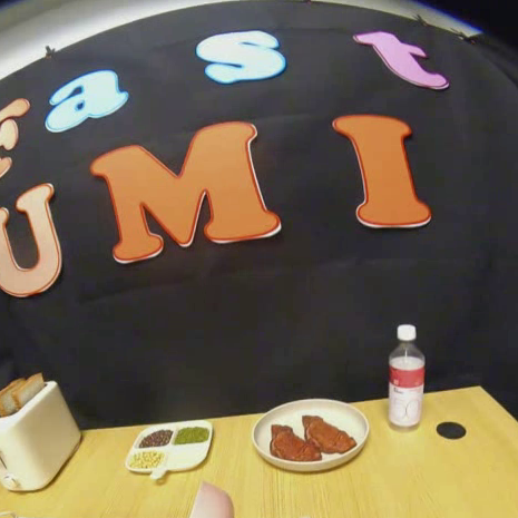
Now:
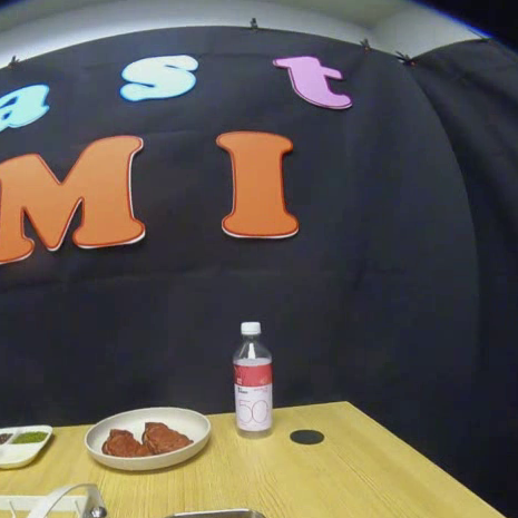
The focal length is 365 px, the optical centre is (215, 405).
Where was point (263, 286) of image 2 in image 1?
[401, 276]
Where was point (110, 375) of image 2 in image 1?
[260, 366]
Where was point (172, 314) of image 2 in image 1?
[317, 306]
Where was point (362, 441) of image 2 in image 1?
[497, 435]
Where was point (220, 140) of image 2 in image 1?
[336, 125]
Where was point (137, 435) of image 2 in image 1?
[298, 431]
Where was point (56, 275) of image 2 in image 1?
[187, 271]
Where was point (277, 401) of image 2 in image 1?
[424, 395]
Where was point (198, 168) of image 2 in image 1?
[317, 155]
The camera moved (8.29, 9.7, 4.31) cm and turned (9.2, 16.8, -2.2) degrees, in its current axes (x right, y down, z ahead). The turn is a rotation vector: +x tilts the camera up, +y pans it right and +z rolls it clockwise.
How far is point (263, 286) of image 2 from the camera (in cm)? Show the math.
Match in image 1: (401, 276)
Lens distortion: too large to triangulate
Depth by eye ≈ 67.1 cm
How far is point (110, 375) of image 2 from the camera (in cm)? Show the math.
Match in image 1: (260, 366)
Lens distortion: too large to triangulate
Depth by eye ≈ 71.2 cm
